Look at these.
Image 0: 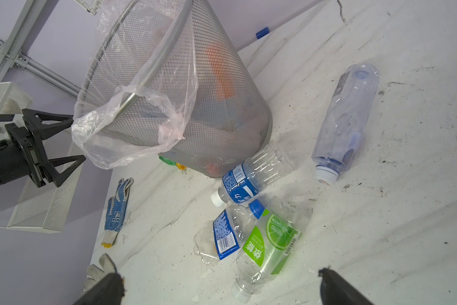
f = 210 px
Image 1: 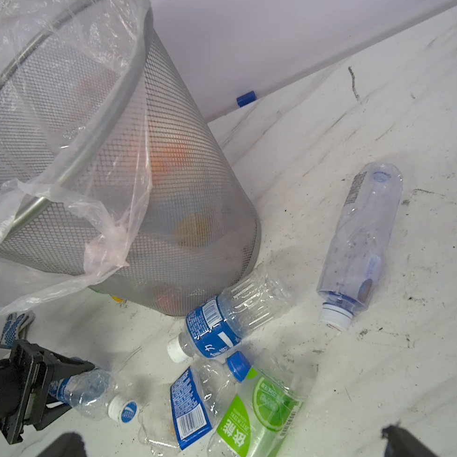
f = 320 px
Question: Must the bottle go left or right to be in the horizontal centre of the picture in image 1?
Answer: Left.

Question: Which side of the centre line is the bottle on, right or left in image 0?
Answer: Right.

